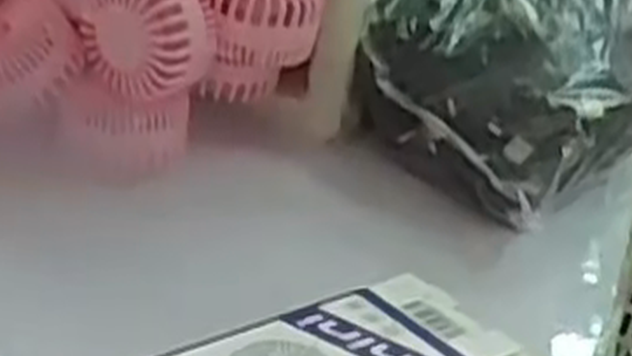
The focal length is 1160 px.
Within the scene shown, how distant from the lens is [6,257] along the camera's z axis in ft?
2.04

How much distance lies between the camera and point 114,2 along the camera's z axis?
596 mm

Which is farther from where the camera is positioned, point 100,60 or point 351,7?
point 351,7

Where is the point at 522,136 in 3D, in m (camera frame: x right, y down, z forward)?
(0.109, -0.021, 0.636)

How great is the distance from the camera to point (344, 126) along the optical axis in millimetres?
715

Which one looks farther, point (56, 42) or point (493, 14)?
point (493, 14)

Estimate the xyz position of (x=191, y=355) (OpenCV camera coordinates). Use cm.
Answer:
(-5.4, 7.6, 49.7)

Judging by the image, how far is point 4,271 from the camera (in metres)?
0.63

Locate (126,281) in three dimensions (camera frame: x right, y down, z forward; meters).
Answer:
(-0.103, 0.056, 0.624)

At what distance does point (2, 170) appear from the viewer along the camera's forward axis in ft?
2.02

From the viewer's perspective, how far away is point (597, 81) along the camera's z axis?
0.68 metres

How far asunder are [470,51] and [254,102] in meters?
0.13

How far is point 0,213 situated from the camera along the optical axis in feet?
2.00

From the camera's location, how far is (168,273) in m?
0.62

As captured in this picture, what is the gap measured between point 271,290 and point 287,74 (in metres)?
0.12

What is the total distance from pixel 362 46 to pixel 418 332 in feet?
0.66

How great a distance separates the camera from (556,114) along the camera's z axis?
0.64 m

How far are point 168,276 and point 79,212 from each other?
0.06 m

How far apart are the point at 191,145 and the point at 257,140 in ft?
0.26

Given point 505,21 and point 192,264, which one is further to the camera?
point 505,21

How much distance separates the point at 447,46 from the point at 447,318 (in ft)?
0.62
